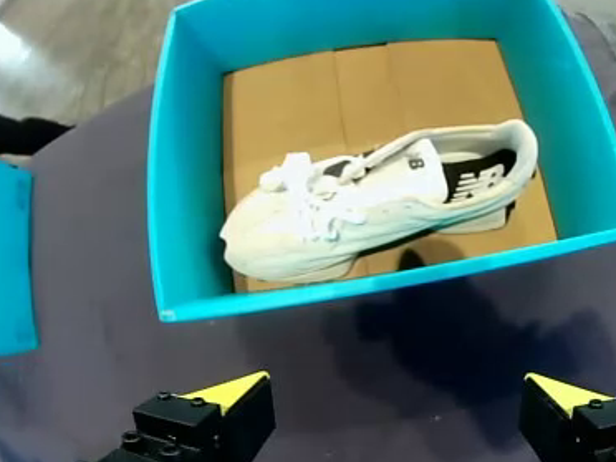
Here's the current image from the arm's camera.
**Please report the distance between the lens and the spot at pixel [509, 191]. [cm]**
23.7 cm

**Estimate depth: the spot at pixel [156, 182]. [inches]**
10.1 in

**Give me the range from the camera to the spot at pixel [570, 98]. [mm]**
234 mm

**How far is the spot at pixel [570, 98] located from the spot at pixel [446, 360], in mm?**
288 mm

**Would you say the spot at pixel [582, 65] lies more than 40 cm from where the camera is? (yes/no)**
no

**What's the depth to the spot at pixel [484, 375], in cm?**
30.3 cm

